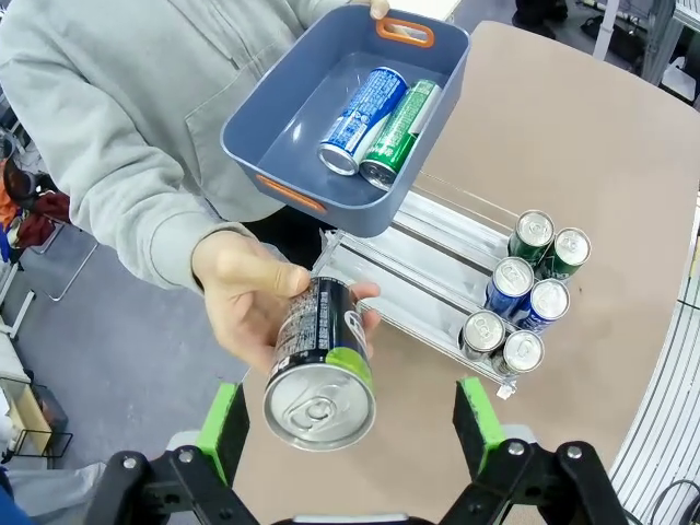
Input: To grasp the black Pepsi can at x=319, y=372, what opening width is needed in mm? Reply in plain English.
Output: About 47 mm.
